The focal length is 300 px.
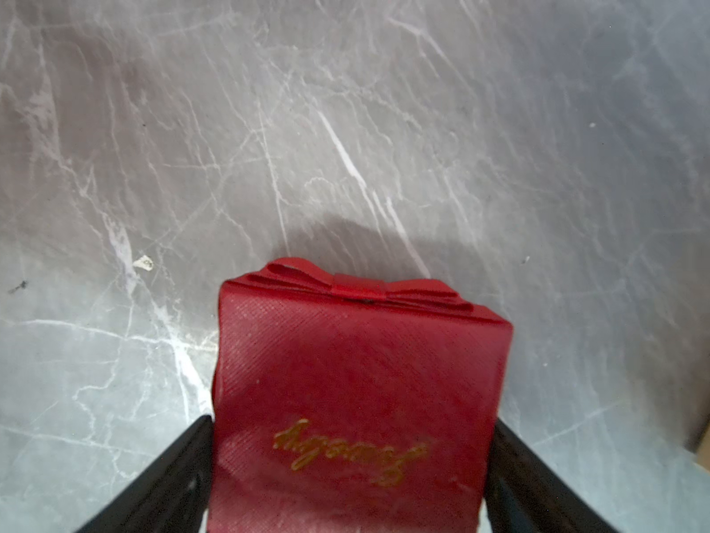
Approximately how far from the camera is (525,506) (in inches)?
2.87

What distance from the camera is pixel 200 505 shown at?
3.34 inches

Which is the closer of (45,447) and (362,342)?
(362,342)

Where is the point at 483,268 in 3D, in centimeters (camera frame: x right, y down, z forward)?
(5.1, 0.1, 12.0)

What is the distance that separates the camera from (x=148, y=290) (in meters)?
0.121

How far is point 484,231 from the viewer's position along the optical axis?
4.67 inches

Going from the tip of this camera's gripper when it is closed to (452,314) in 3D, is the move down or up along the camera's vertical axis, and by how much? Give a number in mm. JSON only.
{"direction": "up", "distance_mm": 36}

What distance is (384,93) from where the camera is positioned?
0.373 feet

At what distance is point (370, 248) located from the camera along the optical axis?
0.119 m

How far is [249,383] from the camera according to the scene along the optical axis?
0.086 metres

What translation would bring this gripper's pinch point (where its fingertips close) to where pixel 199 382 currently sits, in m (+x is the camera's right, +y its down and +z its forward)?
(-0.064, -0.003, 0.029)

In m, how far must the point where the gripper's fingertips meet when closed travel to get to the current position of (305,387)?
0.023

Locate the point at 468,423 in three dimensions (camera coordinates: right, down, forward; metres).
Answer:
(0.032, 0.041, 0.085)

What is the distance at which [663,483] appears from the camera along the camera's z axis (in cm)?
12.8

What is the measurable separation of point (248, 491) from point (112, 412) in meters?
0.083

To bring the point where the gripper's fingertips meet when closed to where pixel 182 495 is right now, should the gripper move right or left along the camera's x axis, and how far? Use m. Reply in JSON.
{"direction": "left", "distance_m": 0.042}

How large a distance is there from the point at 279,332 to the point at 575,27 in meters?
0.147

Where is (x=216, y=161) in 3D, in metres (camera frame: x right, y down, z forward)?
(-0.055, -0.039, 0.116)

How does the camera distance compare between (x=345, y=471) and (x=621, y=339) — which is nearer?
(x=345, y=471)

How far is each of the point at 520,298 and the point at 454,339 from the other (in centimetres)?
5.5

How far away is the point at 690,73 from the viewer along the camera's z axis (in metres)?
0.113

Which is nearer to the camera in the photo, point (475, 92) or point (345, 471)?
point (345, 471)

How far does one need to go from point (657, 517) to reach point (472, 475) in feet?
0.361

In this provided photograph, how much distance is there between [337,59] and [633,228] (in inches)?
5.11

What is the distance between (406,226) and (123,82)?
12.4cm
